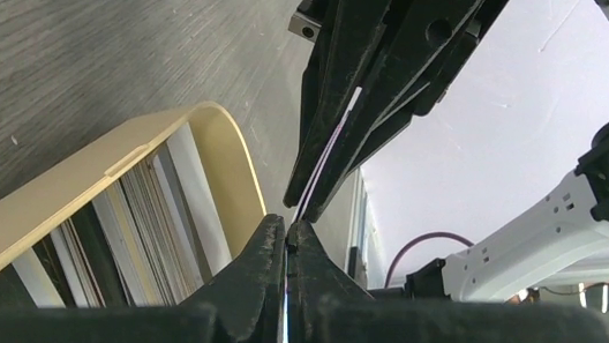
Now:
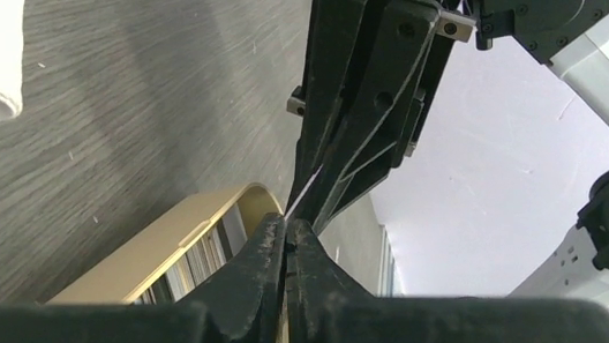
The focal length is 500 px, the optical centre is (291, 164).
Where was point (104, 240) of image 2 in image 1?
[26, 166]
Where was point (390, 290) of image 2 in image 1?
[362, 225]
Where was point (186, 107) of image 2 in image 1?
[134, 16]
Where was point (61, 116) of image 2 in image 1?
out of view
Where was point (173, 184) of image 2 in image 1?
[118, 103]
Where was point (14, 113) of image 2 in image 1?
out of view
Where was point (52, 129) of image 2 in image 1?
out of view
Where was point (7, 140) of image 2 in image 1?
out of view
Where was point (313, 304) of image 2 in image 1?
on the gripper
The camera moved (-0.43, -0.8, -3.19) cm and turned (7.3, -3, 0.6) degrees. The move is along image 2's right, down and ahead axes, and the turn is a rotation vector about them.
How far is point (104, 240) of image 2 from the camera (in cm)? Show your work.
Match in image 1: (26, 166)
Lens distortion: small
With the camera's turn undone = (26, 166) rotated by (-7.3, 3, -0.6) degrees = (57, 232)
Disparity in x = 57 - 104 = -47 px
Pixels from centre = 57 - 291 = -234 px
Depth = (focal length · move right - pixels from centre · move ahead) / disparity = (500 · (-0.43) - (-234) · (-3.19)) / (-47) = (-215 - 746.46) / (-47) = -961.46 / (-47) = 20.5 cm
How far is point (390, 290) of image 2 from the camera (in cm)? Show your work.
Match in image 1: (362, 225)
Lens distortion: small
With the camera's turn undone = (362, 225) rotated by (-7.3, 3, -0.6) degrees = (392, 291)
Disparity in x = 392 - 390 = 2 px, too small to triangulate
Depth by eye ≈ 79.9 cm
